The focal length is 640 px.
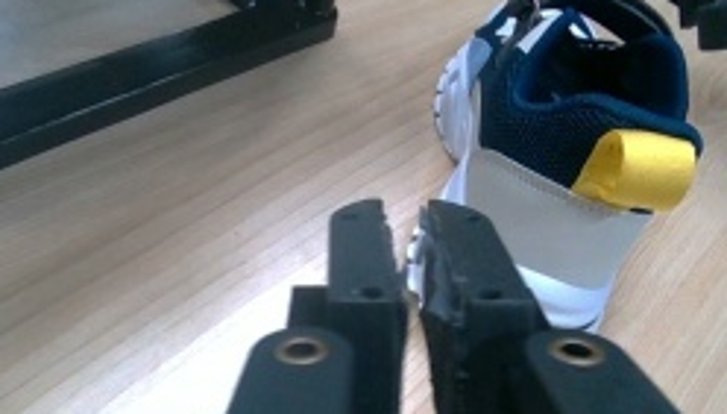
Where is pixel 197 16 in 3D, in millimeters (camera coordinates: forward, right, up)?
(346, -88, 100)

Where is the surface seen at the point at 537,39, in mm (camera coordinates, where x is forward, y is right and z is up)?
(240, 64, 61)

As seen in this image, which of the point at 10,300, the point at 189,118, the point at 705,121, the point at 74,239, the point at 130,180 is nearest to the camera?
the point at 10,300

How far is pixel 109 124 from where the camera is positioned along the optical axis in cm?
27.7

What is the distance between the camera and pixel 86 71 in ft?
0.912

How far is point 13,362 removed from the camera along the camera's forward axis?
0.199m

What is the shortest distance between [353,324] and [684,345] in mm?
246

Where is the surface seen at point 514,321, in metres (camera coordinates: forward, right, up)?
(0.081, 0.019, -0.015)

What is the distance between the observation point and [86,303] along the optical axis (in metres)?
0.219

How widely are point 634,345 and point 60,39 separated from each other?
0.971 feet

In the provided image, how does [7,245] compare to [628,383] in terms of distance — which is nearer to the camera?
[628,383]

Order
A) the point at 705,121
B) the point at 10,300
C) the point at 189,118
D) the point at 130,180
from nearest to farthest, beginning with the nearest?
1. the point at 10,300
2. the point at 130,180
3. the point at 189,118
4. the point at 705,121

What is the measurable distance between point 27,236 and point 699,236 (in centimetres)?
31.3

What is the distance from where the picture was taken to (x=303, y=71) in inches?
13.26

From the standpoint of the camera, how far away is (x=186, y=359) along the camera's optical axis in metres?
0.214

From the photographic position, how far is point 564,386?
0.067 m

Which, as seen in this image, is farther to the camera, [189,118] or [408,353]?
[189,118]

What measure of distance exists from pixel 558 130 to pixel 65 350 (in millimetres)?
175

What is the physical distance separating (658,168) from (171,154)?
19.2 cm

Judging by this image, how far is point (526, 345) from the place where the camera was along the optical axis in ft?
0.247

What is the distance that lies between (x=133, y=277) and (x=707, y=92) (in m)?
0.388

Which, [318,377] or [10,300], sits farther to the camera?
[10,300]

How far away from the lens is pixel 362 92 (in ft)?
1.109
